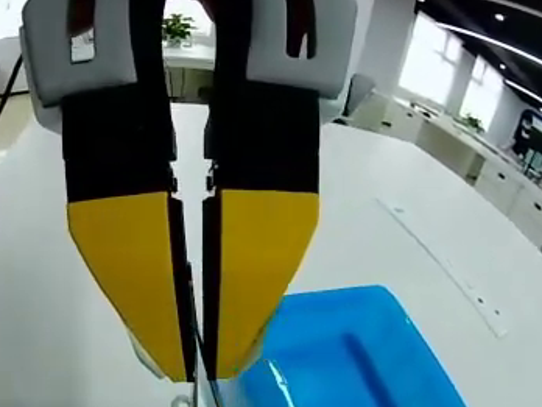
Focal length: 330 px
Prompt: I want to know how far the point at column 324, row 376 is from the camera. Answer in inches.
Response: 8.3 in

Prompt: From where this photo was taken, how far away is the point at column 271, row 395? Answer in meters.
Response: 0.165 m

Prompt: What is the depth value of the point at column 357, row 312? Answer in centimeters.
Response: 23.7 cm

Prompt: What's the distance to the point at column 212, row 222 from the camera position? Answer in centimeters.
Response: 6.5 cm

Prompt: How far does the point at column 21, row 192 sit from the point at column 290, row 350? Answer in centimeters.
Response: 34.9 cm

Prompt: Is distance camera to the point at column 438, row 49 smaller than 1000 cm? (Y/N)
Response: Y

